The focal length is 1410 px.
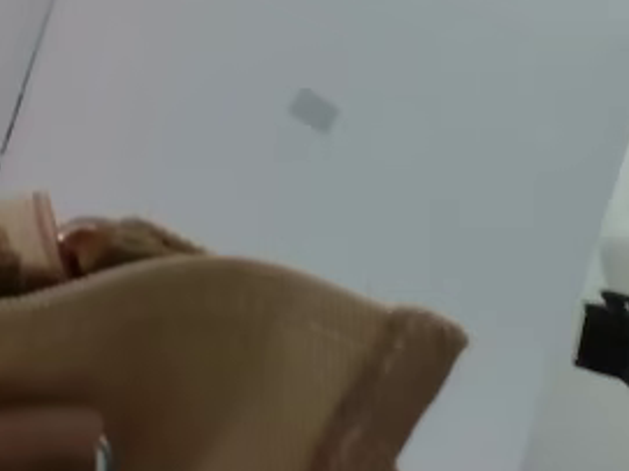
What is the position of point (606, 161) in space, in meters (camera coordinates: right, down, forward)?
(0.187, -0.047, 0.895)

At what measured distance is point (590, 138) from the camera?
2.941 feet

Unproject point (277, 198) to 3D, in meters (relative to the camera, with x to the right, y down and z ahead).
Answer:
(-0.025, -0.025, 0.939)

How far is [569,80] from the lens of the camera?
2.957 ft

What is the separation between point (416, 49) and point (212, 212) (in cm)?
17.4

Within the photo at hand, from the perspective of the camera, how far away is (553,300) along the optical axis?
0.90 metres

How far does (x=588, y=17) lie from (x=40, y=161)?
0.38m

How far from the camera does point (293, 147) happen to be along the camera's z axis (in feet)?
3.08

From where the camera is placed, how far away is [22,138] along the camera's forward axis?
38.65 inches

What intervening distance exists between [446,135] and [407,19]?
0.270 ft

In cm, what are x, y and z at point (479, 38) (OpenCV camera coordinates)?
(10.8, -12.9, 91.5)

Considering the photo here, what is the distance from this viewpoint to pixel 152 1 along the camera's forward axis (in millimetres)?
969

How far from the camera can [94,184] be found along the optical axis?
96.9cm

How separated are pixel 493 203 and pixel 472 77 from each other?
8.4 cm

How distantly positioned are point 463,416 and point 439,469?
0.04 metres

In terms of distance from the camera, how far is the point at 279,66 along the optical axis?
945mm

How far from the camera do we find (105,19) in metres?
0.97
